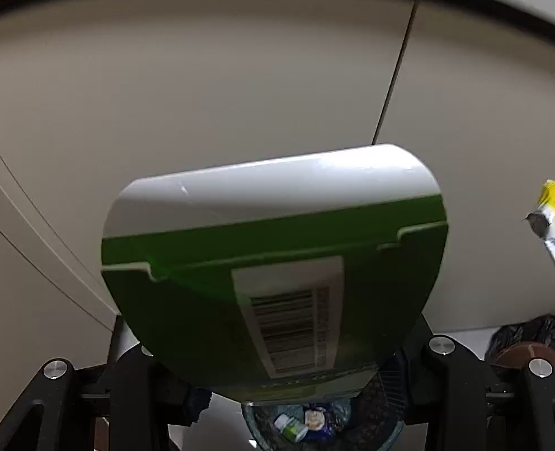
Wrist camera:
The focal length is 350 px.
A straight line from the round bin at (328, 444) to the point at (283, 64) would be 68.9 cm long.
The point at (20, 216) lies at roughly 38.6 cm from the camera.
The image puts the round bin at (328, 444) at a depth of 60.0 cm.
